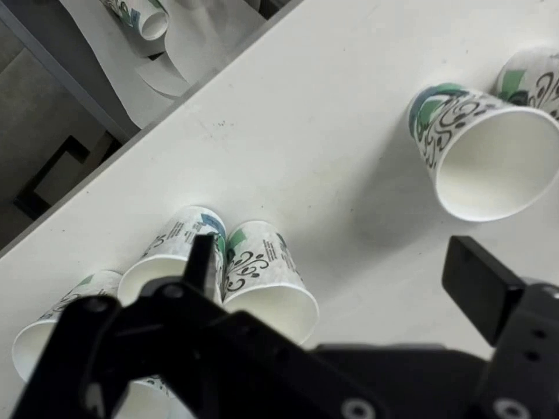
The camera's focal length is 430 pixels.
What's the camera depth reading for the surface at column 326, row 167?
1. 4 in
2. 17 in
3. 8 in
4. 34 in
-> 2
Depth to the surface at column 2, row 336, please.
1. 20 in
2. 5 in
3. 9 in
4. 42 in
-> 1
Determine whether the surface at column 292, row 130 is positioned farther from the camera than the surface at column 62, row 134.
1. No
2. Yes
-> 1
Between the surface at column 450, row 357 and the surface at column 292, row 130, how far is it?
1. 106 in
2. 26 in
3. 13 in
4. 52 in
-> 3
Camera distance of the surface at column 450, row 357?
1. 4 in
2. 16 in
3. 8 in
4. 2 in
-> 1
Tell me if the surface at column 329, row 50 is nearer to the camera than 20 in.
1. Yes
2. No
-> 1
